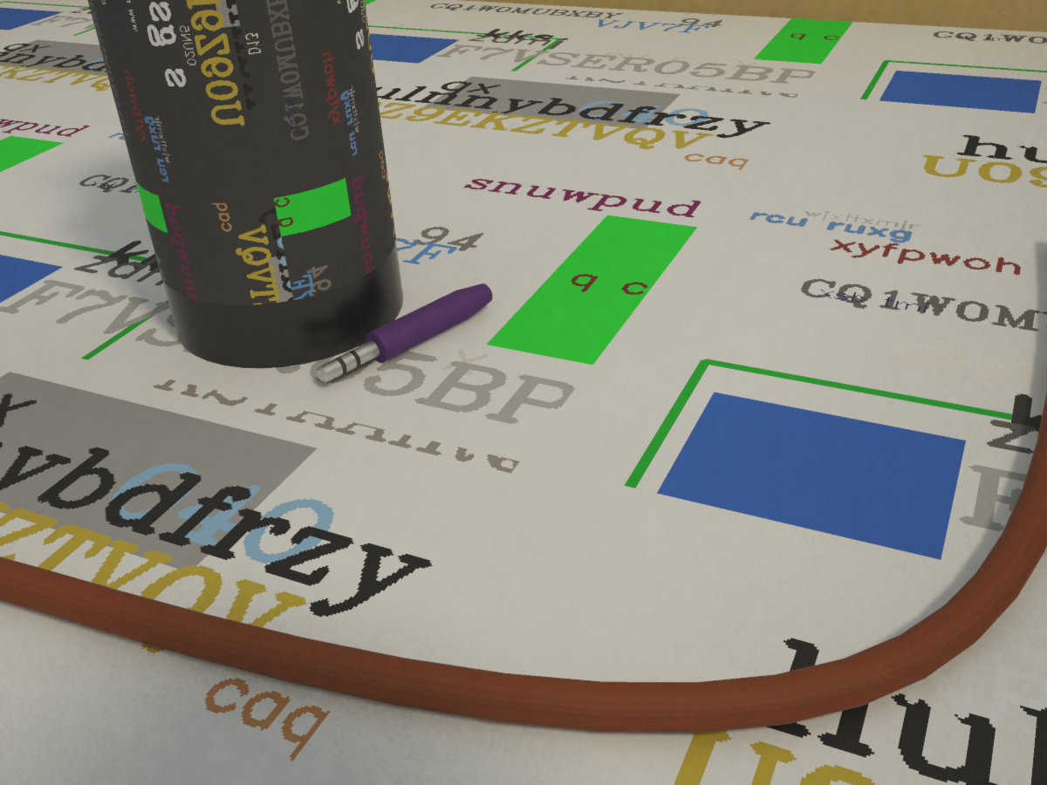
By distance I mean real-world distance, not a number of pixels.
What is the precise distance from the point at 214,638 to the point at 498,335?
0.325 ft

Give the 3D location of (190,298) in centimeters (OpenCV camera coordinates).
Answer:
(-6.8, -1.9, 22.0)

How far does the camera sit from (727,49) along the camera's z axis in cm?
40.0

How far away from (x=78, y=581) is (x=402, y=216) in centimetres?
14.9

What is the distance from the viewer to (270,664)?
14.8cm

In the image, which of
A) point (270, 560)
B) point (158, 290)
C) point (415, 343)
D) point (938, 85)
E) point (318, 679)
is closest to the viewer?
point (318, 679)

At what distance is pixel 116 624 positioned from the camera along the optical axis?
6.16 inches

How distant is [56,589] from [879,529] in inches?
5.00

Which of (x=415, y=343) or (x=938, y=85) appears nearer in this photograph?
(x=415, y=343)

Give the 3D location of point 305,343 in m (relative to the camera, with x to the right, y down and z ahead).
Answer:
(-0.045, -0.010, 0.222)

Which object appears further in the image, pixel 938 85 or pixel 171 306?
pixel 938 85

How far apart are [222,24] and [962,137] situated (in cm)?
21.9

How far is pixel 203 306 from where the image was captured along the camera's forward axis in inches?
8.62

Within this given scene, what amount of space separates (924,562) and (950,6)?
1.019ft

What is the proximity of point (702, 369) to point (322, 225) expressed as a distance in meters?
0.080

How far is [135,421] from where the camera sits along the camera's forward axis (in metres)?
0.209

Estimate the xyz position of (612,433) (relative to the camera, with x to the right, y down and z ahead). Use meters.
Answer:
(0.016, 0.008, 0.197)

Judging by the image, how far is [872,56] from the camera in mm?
382

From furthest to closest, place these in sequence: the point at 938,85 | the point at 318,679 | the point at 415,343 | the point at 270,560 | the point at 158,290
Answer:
the point at 938,85 → the point at 158,290 → the point at 415,343 → the point at 270,560 → the point at 318,679

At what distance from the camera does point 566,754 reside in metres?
0.138

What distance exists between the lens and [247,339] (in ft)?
0.723

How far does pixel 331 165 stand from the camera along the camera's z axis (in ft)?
0.680

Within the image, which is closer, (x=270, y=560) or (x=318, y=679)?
(x=318, y=679)
